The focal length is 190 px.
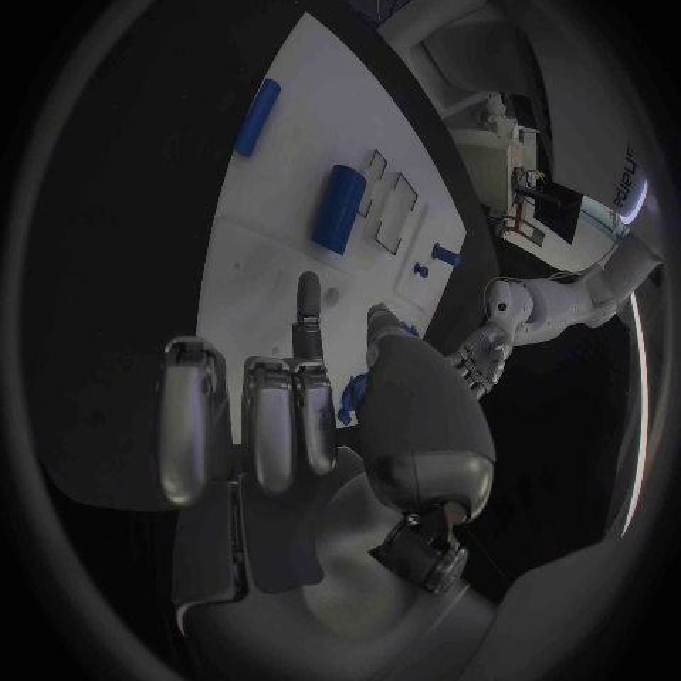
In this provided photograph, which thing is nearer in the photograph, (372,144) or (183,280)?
(183,280)

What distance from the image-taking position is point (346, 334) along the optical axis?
24.3 cm

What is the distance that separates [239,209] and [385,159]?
0.144m

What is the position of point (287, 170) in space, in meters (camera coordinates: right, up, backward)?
(-0.040, 0.113, -0.133)

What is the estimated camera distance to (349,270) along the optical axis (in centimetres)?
20.7

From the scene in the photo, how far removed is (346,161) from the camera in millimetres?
153

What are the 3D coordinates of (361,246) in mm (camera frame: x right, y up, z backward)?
(29, 83, -200)

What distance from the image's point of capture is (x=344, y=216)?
146mm

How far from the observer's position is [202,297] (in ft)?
0.439

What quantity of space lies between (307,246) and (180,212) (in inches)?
4.52

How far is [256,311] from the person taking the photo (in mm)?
167

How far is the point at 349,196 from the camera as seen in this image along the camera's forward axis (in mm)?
141

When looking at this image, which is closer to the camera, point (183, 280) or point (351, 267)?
point (183, 280)

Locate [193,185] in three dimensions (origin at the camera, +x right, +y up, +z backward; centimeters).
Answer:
(-10.9, 9.6, -10.4)

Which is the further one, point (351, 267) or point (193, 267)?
point (351, 267)

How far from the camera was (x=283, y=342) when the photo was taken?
0.195 metres

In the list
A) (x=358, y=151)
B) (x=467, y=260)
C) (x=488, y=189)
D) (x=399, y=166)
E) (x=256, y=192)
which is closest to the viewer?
(x=256, y=192)

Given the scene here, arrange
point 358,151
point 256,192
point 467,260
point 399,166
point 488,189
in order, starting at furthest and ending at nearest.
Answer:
point 488,189 → point 467,260 → point 399,166 → point 358,151 → point 256,192

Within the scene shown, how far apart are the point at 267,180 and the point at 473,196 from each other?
0.379 meters

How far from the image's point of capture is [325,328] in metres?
0.217

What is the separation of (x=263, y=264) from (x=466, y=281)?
1.430 feet

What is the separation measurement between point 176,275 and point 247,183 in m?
0.085

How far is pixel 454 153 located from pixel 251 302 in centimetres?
34.2
